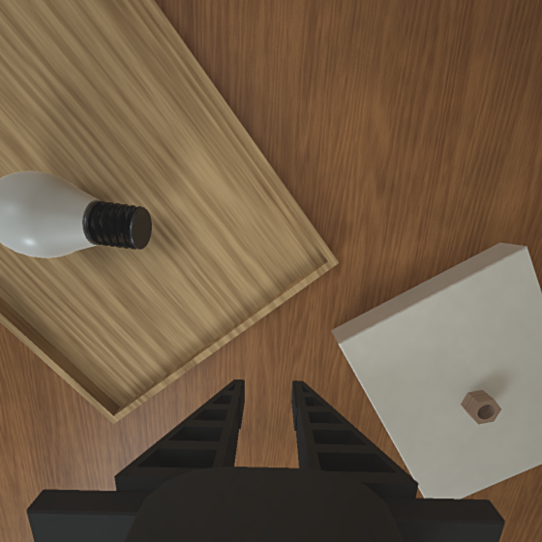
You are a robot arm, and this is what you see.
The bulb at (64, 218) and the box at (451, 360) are 25.9 cm apart.
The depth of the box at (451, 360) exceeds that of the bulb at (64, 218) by 5.1 cm.
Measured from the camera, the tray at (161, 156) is 16.3 cm away.
